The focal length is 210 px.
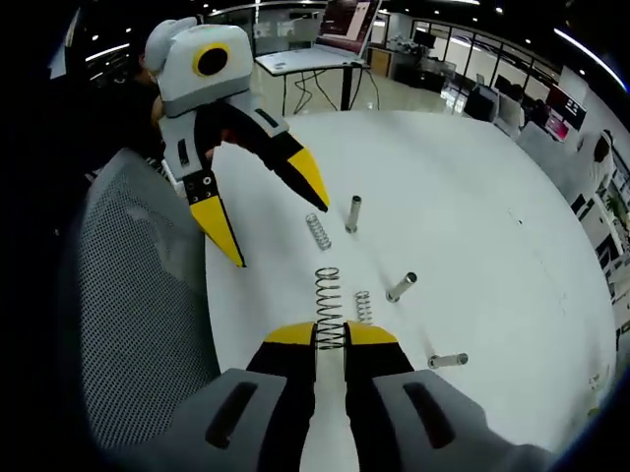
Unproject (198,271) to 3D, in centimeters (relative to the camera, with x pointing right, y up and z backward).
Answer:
(-17.9, -5.6, -25.8)

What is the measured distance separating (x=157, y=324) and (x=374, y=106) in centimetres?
310.4

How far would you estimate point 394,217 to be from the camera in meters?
0.301

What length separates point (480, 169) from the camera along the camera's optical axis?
0.411 metres

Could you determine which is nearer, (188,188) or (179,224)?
(188,188)

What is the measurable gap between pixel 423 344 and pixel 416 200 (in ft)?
0.756

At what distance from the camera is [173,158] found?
0.369ft

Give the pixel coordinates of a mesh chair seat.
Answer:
[137, 294]

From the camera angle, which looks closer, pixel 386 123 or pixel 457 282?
pixel 457 282

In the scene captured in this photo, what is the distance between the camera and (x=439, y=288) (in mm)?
234

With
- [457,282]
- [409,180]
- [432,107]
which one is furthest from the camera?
[432,107]

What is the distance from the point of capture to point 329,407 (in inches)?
6.12

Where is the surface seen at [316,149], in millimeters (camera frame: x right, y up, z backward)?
(-13, 169, -401)

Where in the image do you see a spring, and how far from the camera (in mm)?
(329, 304), 225 mm

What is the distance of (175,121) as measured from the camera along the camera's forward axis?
113 mm

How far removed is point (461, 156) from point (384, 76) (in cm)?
497.2

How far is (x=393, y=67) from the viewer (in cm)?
339.7

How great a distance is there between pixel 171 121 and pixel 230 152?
312mm

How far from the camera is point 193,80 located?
9.3cm
